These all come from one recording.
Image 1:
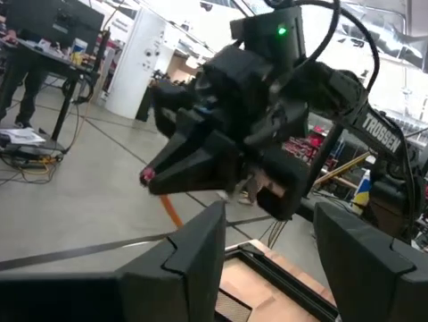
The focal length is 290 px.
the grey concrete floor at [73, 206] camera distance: 7.6 ft
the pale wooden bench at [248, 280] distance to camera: 2.2 ft
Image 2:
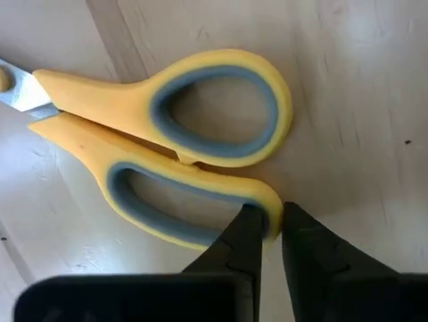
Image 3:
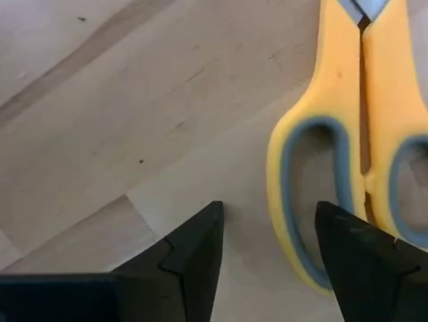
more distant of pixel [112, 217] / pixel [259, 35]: Pixel [112, 217]
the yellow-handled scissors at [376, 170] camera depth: 0.3 ft
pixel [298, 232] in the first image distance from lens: 12.1 ft
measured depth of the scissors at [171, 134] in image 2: 0.3 ft
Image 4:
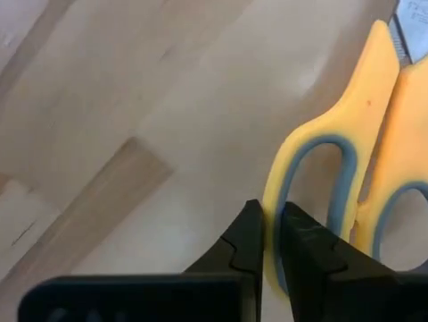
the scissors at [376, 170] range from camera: 0.3 ft
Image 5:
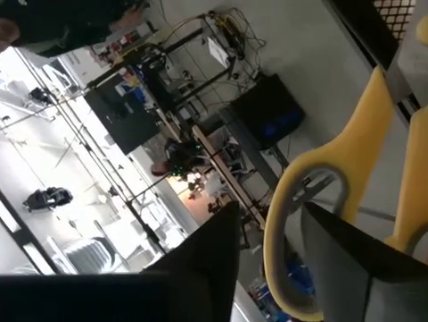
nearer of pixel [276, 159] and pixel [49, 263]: Pixel [49, 263]
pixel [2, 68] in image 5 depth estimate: 13.3 ft
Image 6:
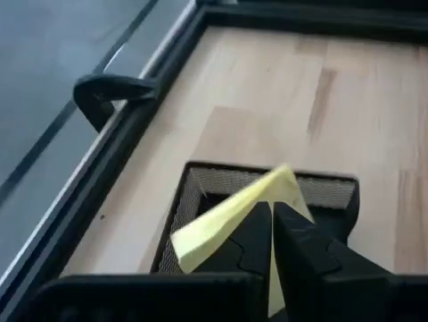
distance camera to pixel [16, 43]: 6.7 ft
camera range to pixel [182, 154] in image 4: 0.4 ft
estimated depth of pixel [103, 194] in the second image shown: 0.4 ft
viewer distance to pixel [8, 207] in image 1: 6.6 ft
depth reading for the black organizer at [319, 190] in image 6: 0.6 ft
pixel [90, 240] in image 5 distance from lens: 11.6 ft
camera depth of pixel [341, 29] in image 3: 0.3 ft
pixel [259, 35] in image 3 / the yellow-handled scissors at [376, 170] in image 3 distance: 0.2 ft
